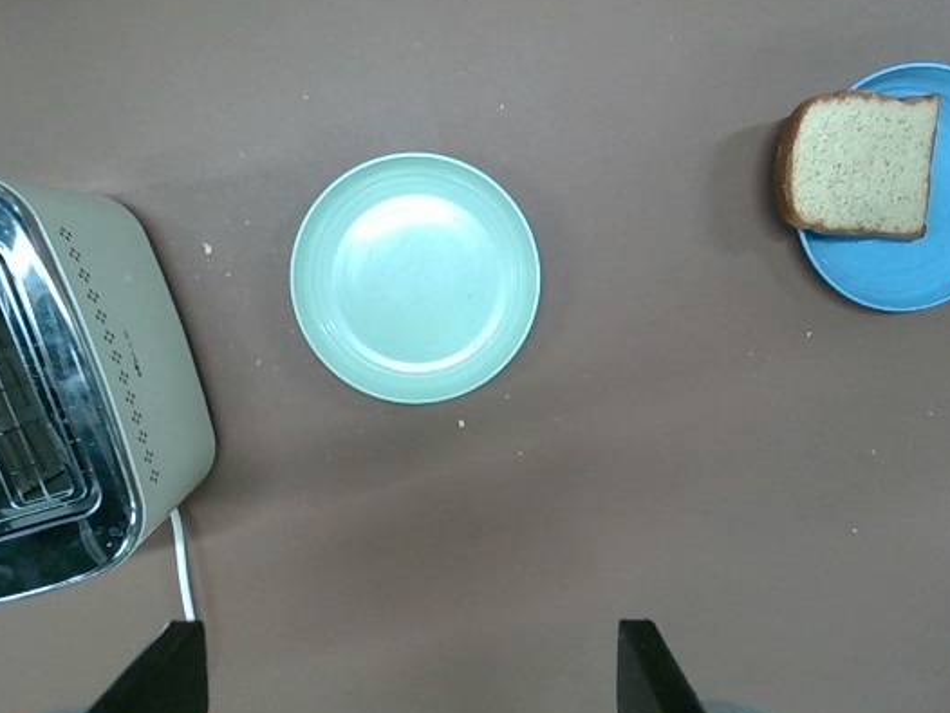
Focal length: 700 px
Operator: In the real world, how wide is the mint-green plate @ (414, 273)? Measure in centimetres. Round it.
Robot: 20
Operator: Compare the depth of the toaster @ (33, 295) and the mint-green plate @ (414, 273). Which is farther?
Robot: mint-green plate
